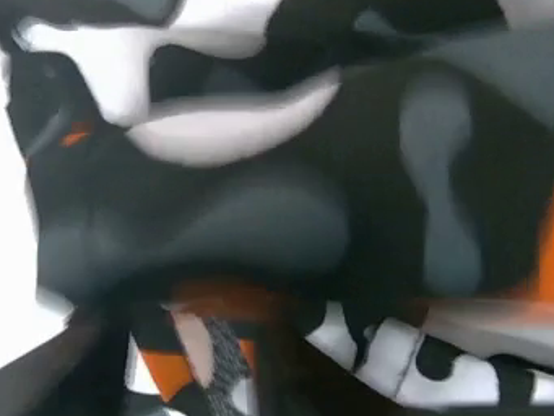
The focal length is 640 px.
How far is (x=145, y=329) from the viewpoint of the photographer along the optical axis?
0.458ft

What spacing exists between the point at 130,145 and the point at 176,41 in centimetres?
2.4

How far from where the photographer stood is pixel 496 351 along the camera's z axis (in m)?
0.137

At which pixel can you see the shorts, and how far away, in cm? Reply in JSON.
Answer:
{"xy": [377, 132], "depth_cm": 11.9}

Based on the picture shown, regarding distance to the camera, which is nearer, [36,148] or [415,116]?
[415,116]

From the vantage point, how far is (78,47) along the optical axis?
0.130m

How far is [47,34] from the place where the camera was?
12.9 centimetres

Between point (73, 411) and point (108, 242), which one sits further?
point (108, 242)

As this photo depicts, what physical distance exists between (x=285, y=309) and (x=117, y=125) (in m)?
0.053

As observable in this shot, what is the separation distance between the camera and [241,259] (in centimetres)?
12.5

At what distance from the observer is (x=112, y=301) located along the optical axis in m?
0.125

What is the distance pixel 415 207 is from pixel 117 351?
60mm

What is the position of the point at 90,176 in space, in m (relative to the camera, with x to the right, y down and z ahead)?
(-0.040, -0.007, 0.135)

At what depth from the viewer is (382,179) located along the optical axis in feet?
0.393

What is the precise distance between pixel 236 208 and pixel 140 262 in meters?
0.023

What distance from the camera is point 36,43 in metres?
0.131

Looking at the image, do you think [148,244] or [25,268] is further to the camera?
[25,268]

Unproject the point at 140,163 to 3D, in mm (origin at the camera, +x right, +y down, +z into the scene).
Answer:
(-29, -9, 132)
